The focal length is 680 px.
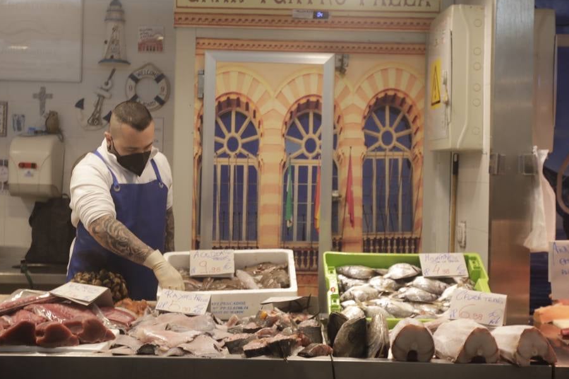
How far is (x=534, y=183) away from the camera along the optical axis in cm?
382

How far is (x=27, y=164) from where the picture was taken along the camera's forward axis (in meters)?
5.08

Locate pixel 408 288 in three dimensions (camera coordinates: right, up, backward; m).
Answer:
(0.58, -0.46, -3.15)

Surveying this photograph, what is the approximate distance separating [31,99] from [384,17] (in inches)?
112

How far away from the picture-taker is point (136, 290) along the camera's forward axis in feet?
11.8

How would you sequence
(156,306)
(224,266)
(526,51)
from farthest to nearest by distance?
1. (526,51)
2. (224,266)
3. (156,306)

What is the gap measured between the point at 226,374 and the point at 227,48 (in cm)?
341

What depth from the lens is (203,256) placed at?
318cm

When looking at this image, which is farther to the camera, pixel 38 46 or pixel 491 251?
pixel 38 46

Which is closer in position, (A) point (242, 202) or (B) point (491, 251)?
(B) point (491, 251)

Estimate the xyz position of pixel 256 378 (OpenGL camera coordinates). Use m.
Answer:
(-0.08, -0.58, -2.09)

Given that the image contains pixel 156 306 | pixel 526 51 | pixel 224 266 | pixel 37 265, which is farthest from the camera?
pixel 37 265

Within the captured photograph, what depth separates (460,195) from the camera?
181 inches

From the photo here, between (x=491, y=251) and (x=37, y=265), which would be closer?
(x=491, y=251)

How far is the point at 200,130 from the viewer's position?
16.9ft

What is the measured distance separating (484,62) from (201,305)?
2.41 meters

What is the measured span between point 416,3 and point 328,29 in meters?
0.69

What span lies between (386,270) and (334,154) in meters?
1.96

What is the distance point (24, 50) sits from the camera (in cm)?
536

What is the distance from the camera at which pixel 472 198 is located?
427cm

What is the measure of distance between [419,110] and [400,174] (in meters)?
0.52

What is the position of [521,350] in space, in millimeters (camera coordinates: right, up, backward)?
(725, -493, -2079)

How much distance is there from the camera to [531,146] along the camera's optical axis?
3.81 metres
